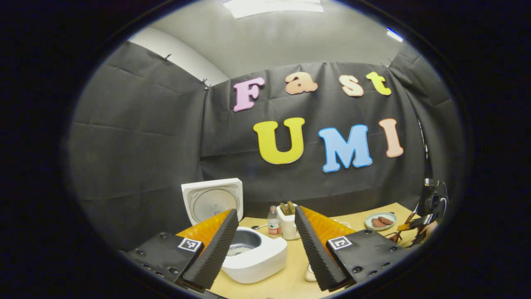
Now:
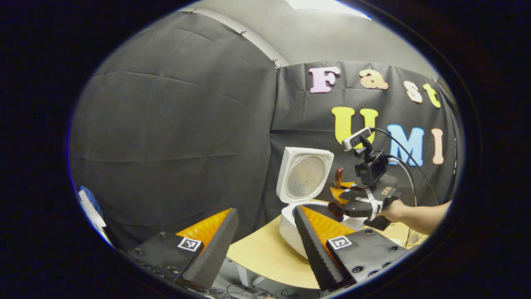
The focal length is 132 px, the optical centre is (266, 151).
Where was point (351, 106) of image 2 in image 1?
[274, 118]
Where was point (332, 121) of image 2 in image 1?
[256, 138]
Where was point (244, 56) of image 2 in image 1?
[166, 84]
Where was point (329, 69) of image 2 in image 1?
[253, 81]
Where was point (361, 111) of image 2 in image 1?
[286, 122]
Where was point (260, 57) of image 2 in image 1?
[186, 80]
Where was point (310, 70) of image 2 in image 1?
[235, 86]
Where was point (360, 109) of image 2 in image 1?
[284, 120]
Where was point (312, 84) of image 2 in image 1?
[235, 101]
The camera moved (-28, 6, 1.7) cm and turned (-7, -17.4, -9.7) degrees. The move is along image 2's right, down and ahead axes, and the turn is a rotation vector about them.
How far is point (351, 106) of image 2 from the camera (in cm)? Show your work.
Same point in image 1: (274, 118)
Lens distortion: too large to triangulate
Estimated depth ~ 85.1 cm
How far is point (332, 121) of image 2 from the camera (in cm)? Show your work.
Same point in image 1: (256, 138)
Lens distortion: too large to triangulate
Estimated depth ~ 94.0 cm
